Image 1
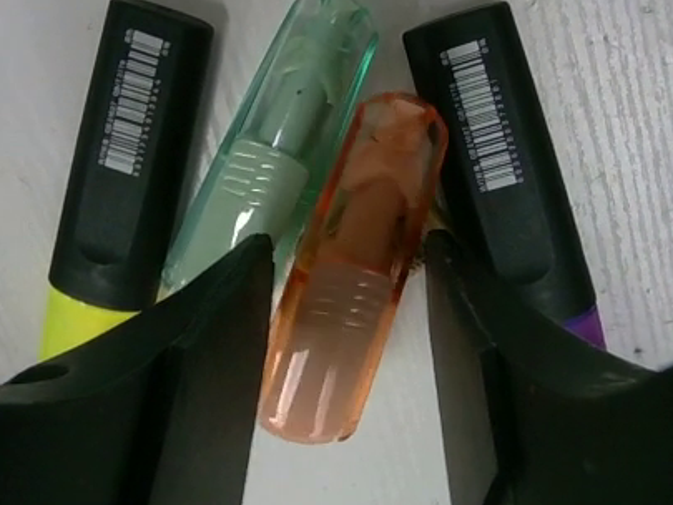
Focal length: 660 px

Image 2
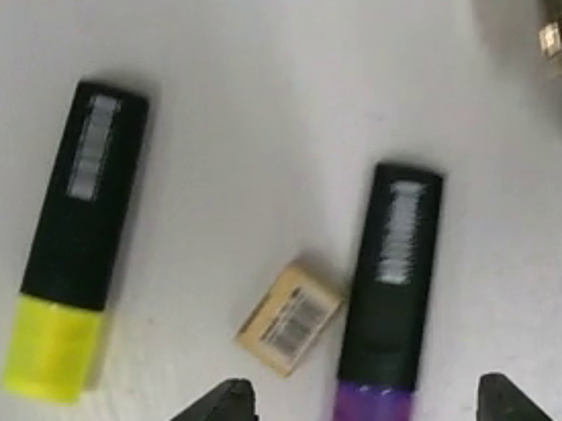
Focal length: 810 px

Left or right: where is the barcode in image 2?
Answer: Left.
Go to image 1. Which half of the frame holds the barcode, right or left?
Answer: Right.
